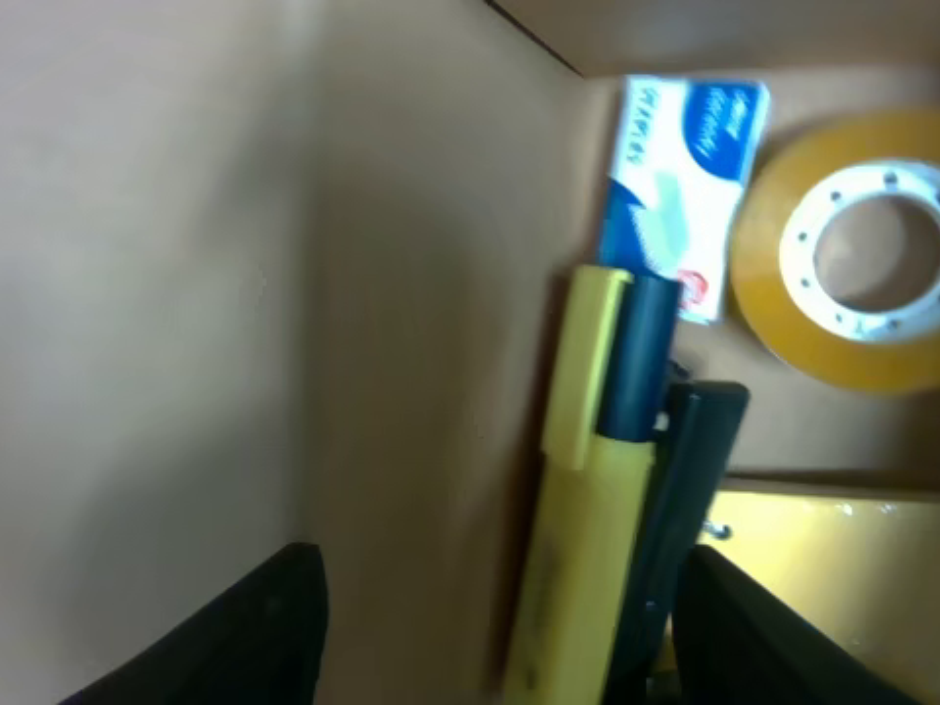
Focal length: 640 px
<question>If the tape roll is the target, is a rightward correction in the camera view the wrong move?</question>
<answer>no</answer>
<question>If I nudge the tape roll horizontally to decrease its separation from the gripper, does it move left or right?</question>
<answer>left</answer>
